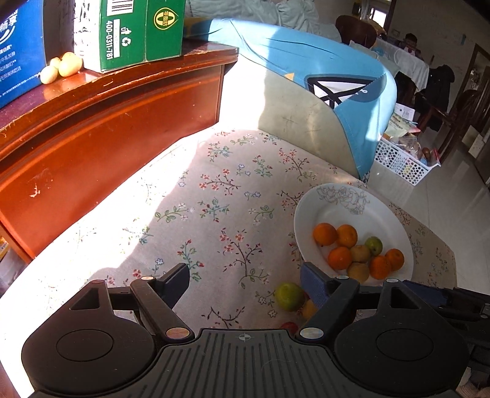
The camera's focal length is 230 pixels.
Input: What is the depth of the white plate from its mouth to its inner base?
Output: About 1.1 centimeters
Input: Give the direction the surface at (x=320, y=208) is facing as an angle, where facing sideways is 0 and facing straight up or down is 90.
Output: About 75 deg
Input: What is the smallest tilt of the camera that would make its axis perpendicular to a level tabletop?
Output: About 43 deg
